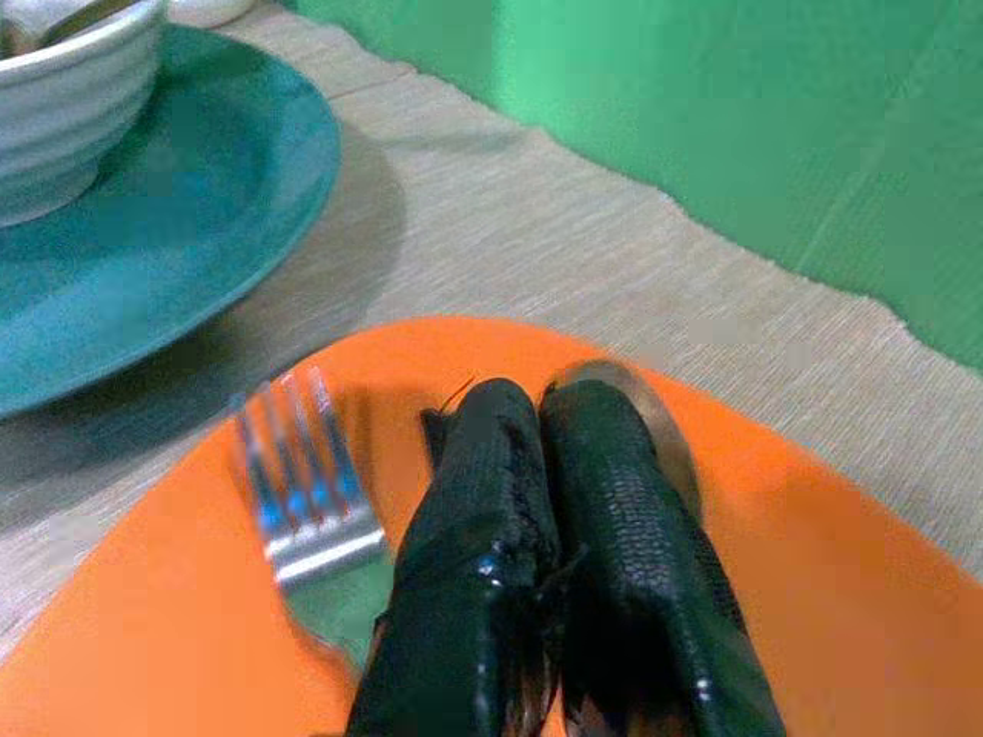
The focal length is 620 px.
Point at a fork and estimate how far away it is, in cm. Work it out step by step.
Location: (326, 548)
Endpoints: (265, 542), (368, 501)
Apparent size = √((368 - 265)² + (542 - 501)²) = 111 px
Actual size ≈ 2.4 cm
Depth = focal length · actual size / apparent size = 620 · 2.4 / 111 = 13.4 cm
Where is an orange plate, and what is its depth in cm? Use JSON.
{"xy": [169, 637], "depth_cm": 12.6}
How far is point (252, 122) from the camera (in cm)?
23.2
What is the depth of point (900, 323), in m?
0.225
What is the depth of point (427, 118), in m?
0.285
